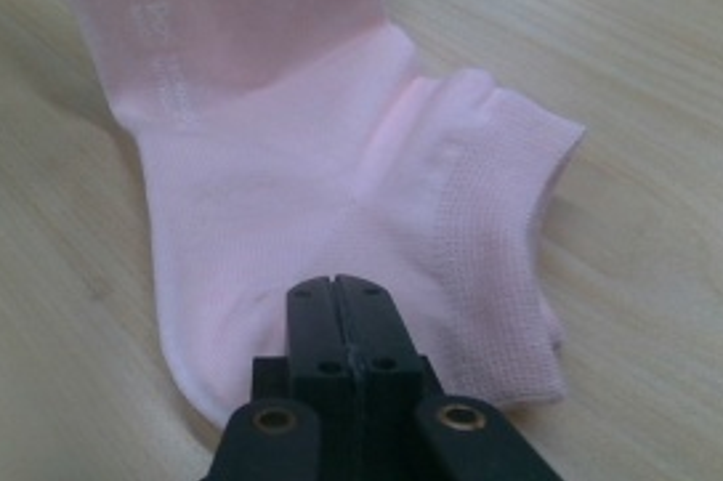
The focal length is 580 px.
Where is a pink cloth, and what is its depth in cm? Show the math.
Location: (338, 166)
Edge pixels: (150, 199), (556, 172)
Span in pixels = √((556 - 150)² + (199 - 172)²) = 407 px
Physical span ≈ 7.8 cm
Depth = focal length · physical span / span in pixels = 580 · 7.8 / 407 = 11.1 cm
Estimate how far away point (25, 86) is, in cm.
17.0
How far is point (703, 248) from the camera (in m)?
0.126
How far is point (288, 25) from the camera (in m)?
0.153
